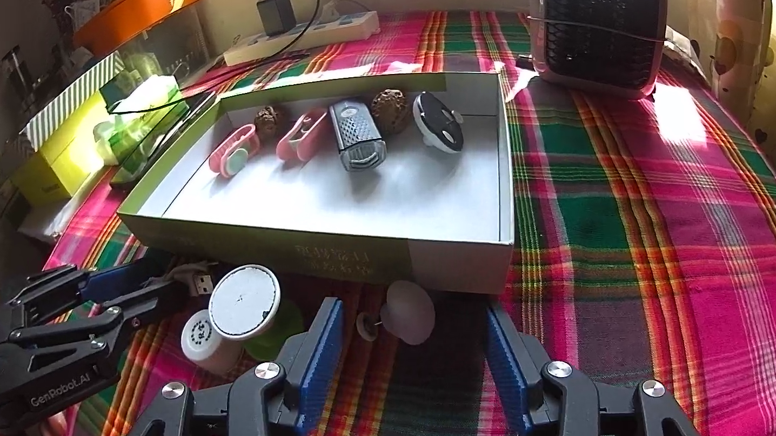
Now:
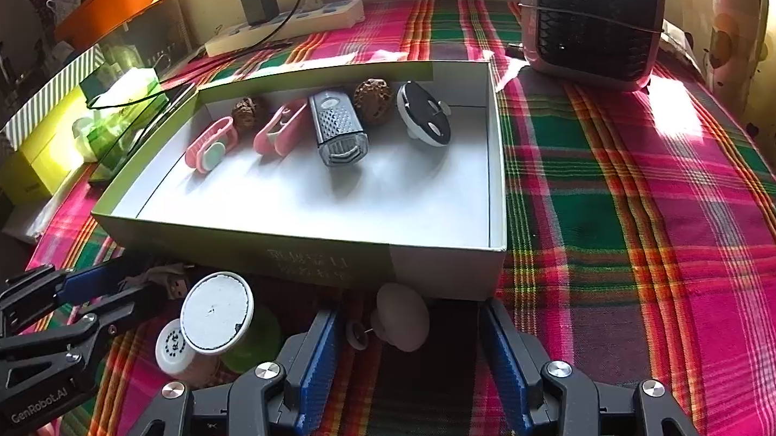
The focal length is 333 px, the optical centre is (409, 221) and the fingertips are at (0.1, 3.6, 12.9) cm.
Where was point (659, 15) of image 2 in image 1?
[661, 24]
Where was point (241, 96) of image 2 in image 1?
[262, 105]
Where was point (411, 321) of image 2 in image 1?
[417, 316]
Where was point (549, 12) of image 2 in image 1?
[556, 24]
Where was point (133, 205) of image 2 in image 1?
[158, 205]
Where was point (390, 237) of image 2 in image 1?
[409, 233]
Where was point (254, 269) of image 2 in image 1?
[277, 265]
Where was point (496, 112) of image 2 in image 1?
[506, 120]
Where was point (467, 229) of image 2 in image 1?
[479, 228]
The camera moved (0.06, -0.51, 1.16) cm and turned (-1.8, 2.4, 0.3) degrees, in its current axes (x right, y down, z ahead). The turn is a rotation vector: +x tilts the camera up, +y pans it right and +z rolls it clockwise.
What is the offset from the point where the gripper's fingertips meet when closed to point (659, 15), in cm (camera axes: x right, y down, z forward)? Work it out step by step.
Match in image 1: (661, 24)
Lens distortion: large, but it mostly cancels out here
Without the rotation = (661, 24) rotated by (1.8, -2.4, -0.3) degrees = (643, 15)
Disparity in x = 643 - 659 = -16 px
Pixels from centre = 643 - 409 = 234 px
Depth = (focal length * move right - pixels from centre * move ahead) / disparity = (333 * 0.06 - 234 * 1.16) / (-16) = (19.98 - 271.44) / (-16) = -251.46 / (-16) = 15.7 cm
Right of the camera ≈ 18.5 cm
Down from the camera ≈ -15.3 cm
Offset = (right, down, depth) - fingertips = (18.5, -15.3, 15.7) - (0.1, 3.6, 12.9) = (18.4, -18.9, 2.8) cm
Would closing now pinch that exact spot? no
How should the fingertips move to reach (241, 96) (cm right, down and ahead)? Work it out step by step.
Match in image 1: (262, 105)
Lens distortion: too large to triangulate
Depth by eye ≈ 23.2 cm
Right of the camera ≈ -13.6 cm
Down from the camera ≈ -10.2 cm
Offset = (right, down, depth) - fingertips = (-13.6, -10.2, 23.2) - (0.1, 3.6, 12.9) = (-13.7, -13.8, 10.3) cm
Would closing now pinch that exact spot? no
